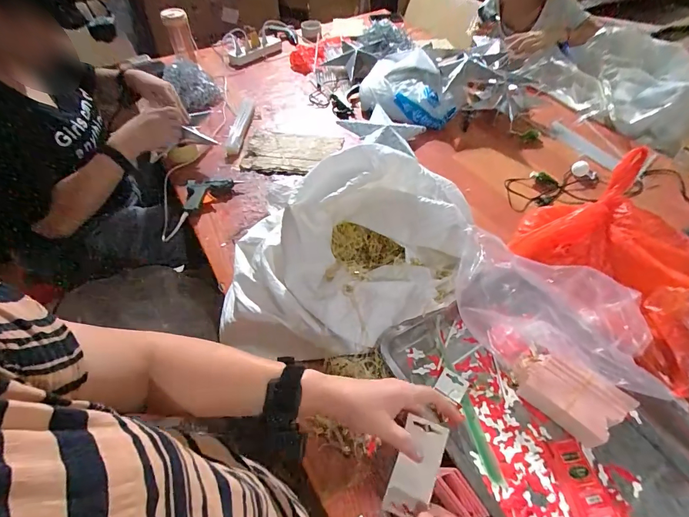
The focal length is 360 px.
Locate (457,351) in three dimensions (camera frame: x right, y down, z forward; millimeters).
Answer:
(199, 163, 628)

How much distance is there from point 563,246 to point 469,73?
0.641 meters

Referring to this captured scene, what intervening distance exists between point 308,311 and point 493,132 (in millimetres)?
790

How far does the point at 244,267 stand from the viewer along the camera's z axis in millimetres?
664

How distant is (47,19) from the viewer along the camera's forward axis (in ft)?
3.050

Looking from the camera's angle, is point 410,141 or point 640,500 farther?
point 410,141

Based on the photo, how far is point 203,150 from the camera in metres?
0.980

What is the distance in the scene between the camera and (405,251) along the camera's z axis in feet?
2.134

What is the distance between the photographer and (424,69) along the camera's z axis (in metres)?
1.055

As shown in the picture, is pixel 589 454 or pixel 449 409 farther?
pixel 589 454

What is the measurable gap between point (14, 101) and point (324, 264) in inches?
29.29

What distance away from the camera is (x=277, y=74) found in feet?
4.398

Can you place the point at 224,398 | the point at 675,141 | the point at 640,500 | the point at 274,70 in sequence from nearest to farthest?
the point at 224,398 < the point at 640,500 < the point at 675,141 < the point at 274,70

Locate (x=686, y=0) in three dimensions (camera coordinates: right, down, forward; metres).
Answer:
(1.723, -1.300, 1.790)

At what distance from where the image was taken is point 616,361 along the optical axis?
0.562m

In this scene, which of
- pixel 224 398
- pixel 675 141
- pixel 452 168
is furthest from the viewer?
pixel 675 141

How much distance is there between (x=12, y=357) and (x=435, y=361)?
0.552 meters

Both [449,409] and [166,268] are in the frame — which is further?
[166,268]

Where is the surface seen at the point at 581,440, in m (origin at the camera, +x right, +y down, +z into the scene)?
(0.356, 0.274, 0.535)

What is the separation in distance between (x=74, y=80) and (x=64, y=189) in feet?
1.400

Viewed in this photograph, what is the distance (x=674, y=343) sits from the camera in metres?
0.567

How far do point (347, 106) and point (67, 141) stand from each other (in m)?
0.759

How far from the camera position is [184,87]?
1.191 metres
